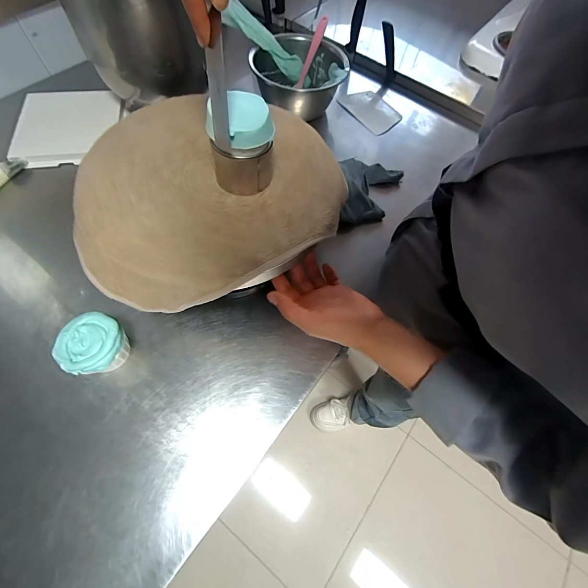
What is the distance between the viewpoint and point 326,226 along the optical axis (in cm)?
33.5

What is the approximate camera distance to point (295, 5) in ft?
2.974

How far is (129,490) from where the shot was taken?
32.1 centimetres

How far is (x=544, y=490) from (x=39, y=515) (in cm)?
46.8

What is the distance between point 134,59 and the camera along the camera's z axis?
429mm

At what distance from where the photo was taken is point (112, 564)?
0.972 ft

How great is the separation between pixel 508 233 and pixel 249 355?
311 mm

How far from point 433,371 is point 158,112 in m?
0.444

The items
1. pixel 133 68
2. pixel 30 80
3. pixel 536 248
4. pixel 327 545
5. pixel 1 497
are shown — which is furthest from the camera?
pixel 327 545

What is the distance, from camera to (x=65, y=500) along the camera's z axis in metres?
0.315

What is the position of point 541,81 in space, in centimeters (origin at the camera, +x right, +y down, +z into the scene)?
(12.8, -11.1, 15.6)

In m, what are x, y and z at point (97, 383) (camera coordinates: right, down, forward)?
(-0.240, 0.109, 0.366)

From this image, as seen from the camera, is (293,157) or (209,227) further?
(293,157)

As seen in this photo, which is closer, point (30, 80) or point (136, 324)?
point (136, 324)

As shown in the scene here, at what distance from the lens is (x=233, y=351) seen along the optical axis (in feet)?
1.292

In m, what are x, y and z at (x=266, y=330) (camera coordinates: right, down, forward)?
(-0.038, 0.050, 0.411)

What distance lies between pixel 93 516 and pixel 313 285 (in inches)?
13.21

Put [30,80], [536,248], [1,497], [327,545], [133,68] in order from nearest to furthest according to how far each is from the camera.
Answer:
[536,248] → [1,497] → [133,68] → [30,80] → [327,545]

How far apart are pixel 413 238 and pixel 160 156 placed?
31.5cm

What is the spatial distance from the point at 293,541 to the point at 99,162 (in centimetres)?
113.2

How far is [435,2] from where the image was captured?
94.8cm

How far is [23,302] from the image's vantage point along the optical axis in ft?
1.320
